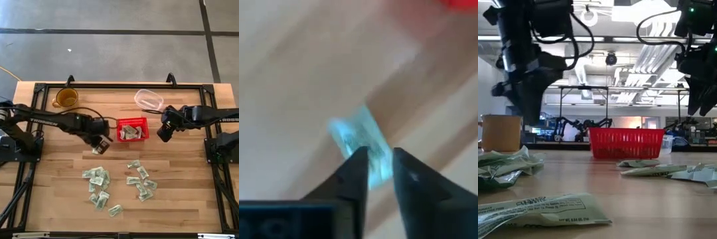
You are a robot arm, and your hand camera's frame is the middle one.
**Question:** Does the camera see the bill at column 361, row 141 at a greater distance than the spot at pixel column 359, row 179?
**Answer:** Yes.

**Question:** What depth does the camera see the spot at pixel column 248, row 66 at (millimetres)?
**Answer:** 151

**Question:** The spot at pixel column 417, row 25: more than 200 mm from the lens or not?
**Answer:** No.

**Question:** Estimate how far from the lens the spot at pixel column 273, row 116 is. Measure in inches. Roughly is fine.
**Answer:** 6

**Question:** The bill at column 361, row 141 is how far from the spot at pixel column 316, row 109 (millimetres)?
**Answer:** 42

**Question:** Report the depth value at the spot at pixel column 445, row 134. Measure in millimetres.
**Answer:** 173

